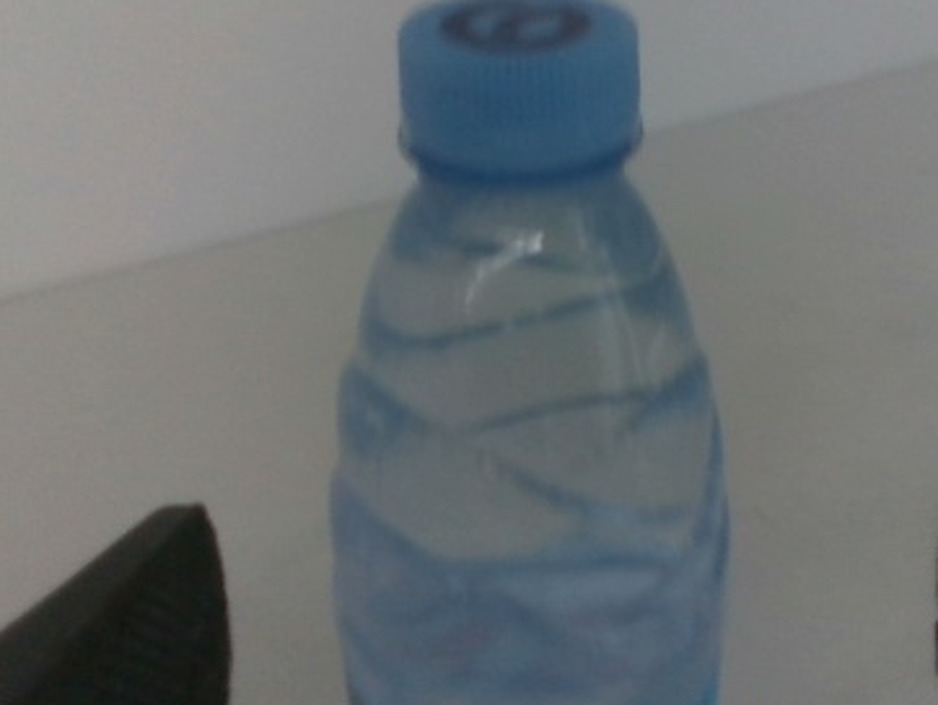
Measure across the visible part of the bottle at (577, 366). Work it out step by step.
Actual span ≈ 11.4 cm
Endpoints: (348, 366), (706, 366)
Apparent span = 706 − 348 = 358 px
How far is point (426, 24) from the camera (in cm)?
43.3
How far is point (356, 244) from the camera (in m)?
0.443
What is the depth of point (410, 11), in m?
0.428
